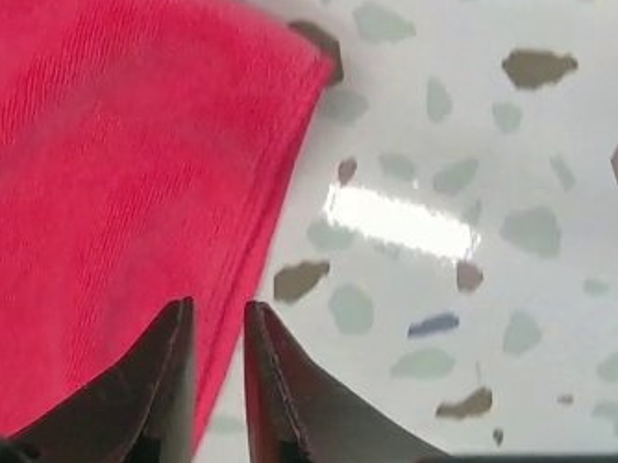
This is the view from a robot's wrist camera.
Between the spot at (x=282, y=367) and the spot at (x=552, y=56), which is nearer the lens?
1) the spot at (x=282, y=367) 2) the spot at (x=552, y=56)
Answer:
1
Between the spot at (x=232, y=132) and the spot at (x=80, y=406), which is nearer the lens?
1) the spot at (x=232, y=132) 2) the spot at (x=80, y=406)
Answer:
2
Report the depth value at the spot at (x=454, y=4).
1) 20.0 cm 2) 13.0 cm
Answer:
1
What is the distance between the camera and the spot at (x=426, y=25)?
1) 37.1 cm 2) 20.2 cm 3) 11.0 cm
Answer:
2
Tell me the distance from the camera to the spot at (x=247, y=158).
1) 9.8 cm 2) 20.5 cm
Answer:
2
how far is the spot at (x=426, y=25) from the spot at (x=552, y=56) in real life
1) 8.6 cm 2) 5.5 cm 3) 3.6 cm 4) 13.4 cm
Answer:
3
